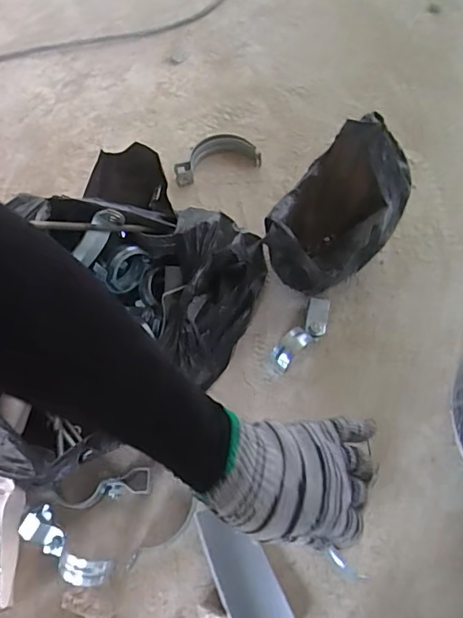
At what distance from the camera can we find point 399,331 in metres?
0.58

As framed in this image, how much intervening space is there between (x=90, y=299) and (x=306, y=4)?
0.90m

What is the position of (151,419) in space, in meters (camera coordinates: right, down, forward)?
(-0.053, 0.073, 0.325)

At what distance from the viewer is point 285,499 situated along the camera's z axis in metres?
0.37

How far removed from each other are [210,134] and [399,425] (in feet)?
1.59

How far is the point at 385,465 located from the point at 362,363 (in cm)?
11.4

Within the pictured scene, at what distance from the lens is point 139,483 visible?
19.44 inches

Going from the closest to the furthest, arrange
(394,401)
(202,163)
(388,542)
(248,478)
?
(248,478)
(388,542)
(394,401)
(202,163)

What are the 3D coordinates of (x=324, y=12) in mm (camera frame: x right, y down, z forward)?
(173, -550, 906)

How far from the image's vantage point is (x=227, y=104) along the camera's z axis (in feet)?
2.53

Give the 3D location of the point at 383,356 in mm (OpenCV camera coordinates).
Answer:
(177, 55, 567)

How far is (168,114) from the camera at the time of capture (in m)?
0.79

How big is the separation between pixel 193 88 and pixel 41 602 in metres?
0.73

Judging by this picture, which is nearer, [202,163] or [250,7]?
[202,163]

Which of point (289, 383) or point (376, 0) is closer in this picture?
point (289, 383)

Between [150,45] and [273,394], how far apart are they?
0.65 m

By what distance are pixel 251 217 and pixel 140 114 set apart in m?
0.28

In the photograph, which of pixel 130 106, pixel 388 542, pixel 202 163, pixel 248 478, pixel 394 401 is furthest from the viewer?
pixel 130 106

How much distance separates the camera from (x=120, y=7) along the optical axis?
3.305ft

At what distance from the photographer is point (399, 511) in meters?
0.49

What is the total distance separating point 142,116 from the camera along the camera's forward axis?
77.4 cm

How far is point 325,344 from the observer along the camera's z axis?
570 millimetres
